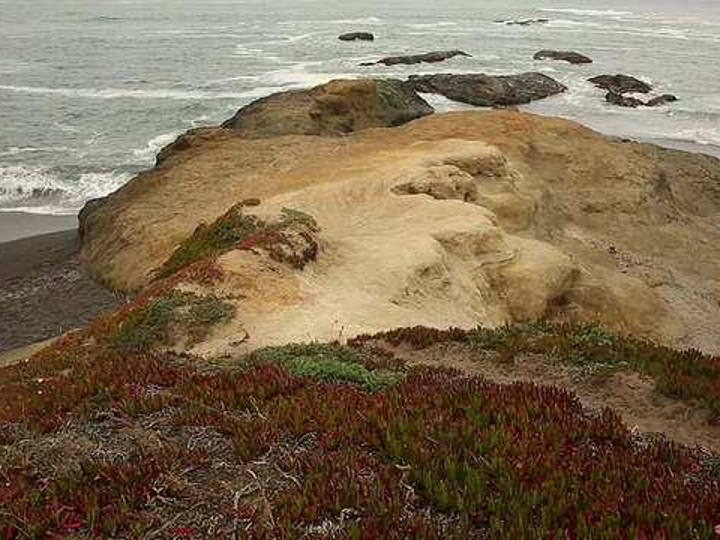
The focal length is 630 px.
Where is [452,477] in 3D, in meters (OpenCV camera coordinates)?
(0.66, 1.48, 4.45)

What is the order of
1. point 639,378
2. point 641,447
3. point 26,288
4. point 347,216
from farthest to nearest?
1. point 26,288
2. point 347,216
3. point 639,378
4. point 641,447

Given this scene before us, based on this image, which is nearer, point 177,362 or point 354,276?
point 177,362

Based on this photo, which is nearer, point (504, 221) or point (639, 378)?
point (639, 378)

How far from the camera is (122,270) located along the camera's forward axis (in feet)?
71.4

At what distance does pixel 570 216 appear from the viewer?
944 inches

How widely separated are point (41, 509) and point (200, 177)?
2194 centimetres

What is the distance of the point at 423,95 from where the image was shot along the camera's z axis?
5379 cm

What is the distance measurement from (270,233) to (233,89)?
4656 centimetres

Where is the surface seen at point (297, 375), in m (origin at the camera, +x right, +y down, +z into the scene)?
(-0.70, 1.19, 7.13)

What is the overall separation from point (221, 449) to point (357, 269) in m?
9.43

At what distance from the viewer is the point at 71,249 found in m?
25.5

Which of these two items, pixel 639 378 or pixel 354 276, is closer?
pixel 639 378

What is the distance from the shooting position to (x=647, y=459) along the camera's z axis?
15.4ft

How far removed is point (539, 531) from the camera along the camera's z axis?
372 cm

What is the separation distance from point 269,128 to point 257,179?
25.0 feet

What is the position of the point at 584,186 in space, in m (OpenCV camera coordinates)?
(9.35, -3.47, 25.62)

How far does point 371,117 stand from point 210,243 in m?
19.3

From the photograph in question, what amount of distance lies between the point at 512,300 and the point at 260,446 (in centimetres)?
1201

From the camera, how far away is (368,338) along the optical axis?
10098mm

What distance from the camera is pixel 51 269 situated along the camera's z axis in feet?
77.8

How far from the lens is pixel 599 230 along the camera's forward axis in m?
23.8

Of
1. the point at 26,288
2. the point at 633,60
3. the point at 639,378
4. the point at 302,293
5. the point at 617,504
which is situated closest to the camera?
the point at 617,504
